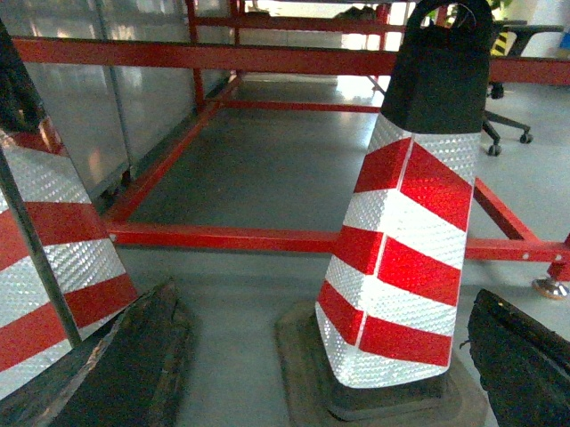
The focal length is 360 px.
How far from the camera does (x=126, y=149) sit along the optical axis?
1.33 metres

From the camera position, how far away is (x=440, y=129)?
17.02 inches

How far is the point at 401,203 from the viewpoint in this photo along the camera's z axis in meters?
0.47

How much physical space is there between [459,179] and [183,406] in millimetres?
594

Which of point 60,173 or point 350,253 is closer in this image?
point 60,173

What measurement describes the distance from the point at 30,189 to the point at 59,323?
0.16 metres

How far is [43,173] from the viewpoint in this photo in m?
0.44

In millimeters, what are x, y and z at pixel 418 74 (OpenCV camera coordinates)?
(143, -170, 413)

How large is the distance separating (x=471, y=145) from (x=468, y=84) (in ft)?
0.24

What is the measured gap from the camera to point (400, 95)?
445 mm

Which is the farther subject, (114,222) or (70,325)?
(114,222)

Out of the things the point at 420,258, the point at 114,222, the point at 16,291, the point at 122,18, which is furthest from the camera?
the point at 122,18

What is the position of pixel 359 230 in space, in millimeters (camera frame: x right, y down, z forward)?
(99, 14, 544)

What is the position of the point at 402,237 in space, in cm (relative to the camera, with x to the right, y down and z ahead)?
(14.7, 2.1, 48.6)

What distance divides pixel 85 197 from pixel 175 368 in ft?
1.17

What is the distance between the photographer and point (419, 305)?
53.6 centimetres

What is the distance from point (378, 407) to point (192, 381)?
1.150ft

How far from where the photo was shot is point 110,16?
1.18 meters

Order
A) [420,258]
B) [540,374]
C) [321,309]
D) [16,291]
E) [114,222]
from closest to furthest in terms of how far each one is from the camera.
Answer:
[540,374] < [16,291] < [420,258] < [321,309] < [114,222]

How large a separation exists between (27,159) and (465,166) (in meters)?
0.53

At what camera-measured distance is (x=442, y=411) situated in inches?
22.86

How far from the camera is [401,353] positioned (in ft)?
1.88

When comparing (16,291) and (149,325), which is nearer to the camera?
(149,325)
